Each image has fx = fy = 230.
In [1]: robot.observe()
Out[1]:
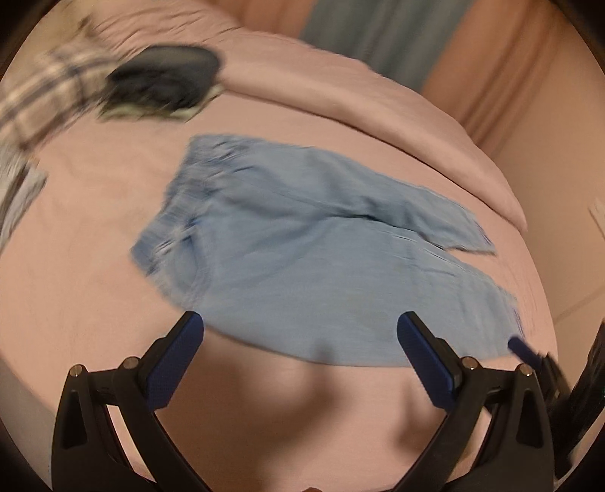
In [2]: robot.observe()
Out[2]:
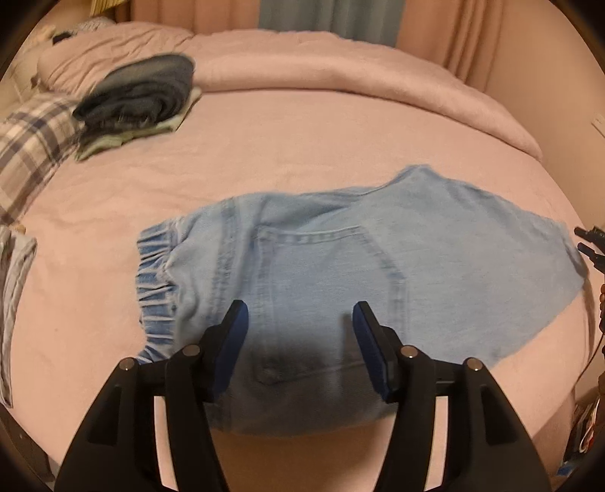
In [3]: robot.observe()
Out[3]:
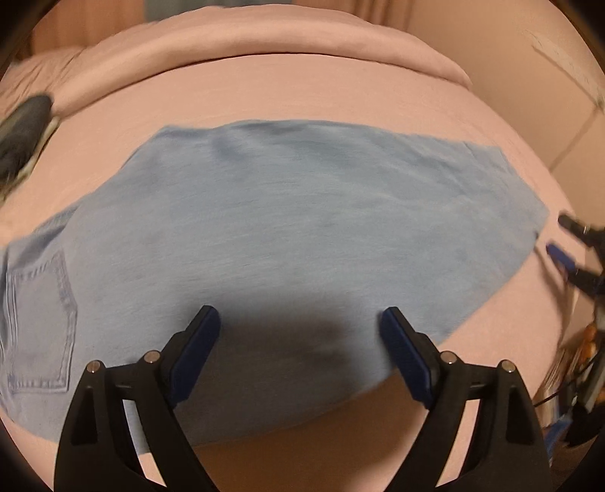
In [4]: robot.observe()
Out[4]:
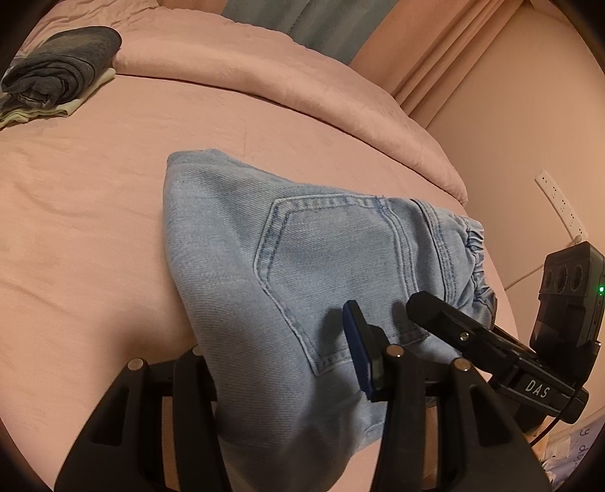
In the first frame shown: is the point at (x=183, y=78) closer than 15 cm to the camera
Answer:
no
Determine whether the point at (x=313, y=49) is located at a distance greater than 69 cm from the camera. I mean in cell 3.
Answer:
no
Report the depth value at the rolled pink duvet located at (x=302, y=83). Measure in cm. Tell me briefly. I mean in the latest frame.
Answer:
30.4 cm.
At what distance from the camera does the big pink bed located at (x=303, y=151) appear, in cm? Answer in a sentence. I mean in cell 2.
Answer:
The camera is 23.8 cm from the big pink bed located at (x=303, y=151).
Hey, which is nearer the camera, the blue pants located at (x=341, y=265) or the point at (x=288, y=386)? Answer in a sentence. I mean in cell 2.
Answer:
That would be the point at (x=288, y=386).
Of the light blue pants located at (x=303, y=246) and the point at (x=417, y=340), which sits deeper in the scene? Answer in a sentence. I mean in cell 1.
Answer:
I think the light blue pants located at (x=303, y=246).
